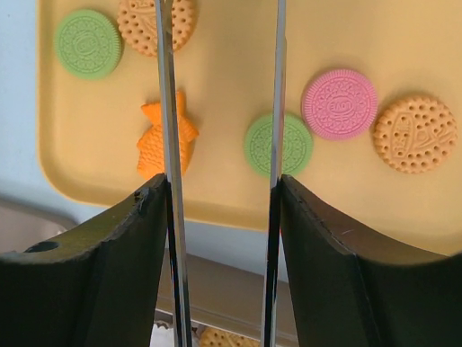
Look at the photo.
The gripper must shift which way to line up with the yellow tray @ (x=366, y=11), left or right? Right.
